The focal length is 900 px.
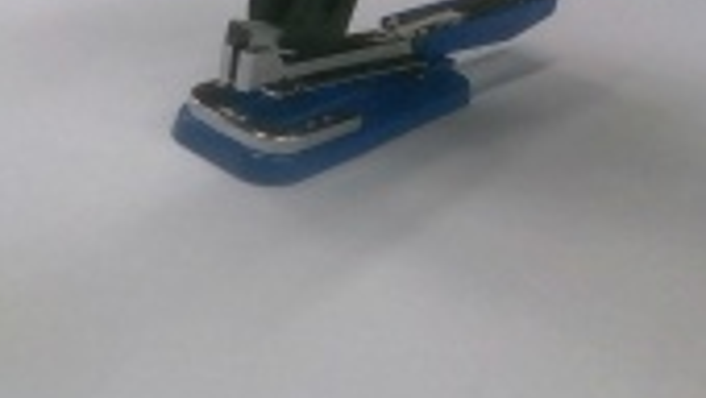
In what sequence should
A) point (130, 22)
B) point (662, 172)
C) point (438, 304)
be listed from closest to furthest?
1. point (438, 304)
2. point (662, 172)
3. point (130, 22)

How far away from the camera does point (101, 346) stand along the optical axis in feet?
0.728

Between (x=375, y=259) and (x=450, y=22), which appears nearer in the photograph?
(x=375, y=259)

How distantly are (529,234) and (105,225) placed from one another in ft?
0.459

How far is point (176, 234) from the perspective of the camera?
27.1 cm

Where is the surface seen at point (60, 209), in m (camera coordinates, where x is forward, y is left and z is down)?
(0.272, 0.091, 0.003)

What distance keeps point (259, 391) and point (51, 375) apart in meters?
0.050

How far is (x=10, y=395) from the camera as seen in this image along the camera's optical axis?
0.201m

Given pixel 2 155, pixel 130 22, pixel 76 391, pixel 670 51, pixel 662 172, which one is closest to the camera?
pixel 76 391

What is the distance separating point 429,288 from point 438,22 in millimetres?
157

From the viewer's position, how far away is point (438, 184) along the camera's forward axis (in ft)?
1.084

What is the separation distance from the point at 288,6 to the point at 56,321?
0.144 m

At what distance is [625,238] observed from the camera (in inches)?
12.58

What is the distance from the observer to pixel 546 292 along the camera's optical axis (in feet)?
0.920

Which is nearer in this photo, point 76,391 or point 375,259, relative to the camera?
point 76,391

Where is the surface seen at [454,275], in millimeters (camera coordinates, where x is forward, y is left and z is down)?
(279, -30, 23)

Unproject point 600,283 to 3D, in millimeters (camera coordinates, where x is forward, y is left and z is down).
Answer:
(289, -76, 26)

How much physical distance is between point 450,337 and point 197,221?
86mm

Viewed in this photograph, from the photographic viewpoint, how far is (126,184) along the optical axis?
0.292 m

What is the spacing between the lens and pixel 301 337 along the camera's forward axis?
0.239 meters

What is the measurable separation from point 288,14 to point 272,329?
0.125 m

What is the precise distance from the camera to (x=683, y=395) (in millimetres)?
249

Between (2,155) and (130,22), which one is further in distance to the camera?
(130,22)
